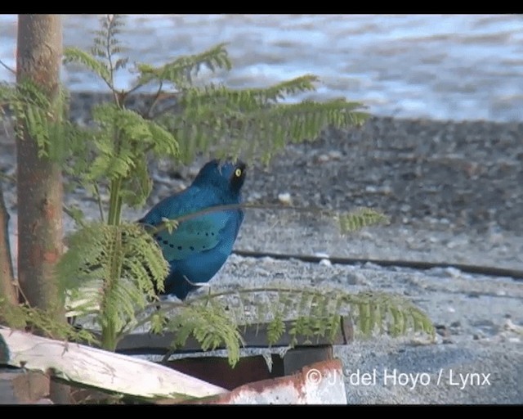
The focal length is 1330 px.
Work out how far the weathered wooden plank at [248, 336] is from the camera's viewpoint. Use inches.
about 53.4 in
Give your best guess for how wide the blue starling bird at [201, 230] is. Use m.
about 0.091 m
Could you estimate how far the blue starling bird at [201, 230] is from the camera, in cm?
about 137.9 cm
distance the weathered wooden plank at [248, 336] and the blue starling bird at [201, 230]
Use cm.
about 12.1 cm
